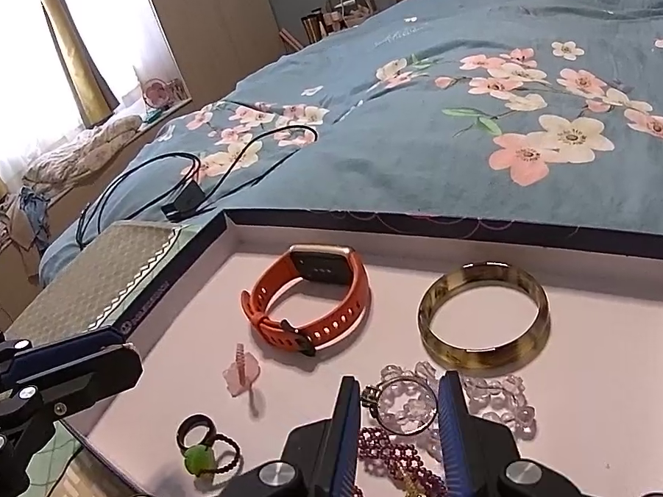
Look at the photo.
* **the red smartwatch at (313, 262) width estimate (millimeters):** 66
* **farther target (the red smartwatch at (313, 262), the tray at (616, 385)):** red smartwatch
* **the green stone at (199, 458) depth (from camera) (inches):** 7
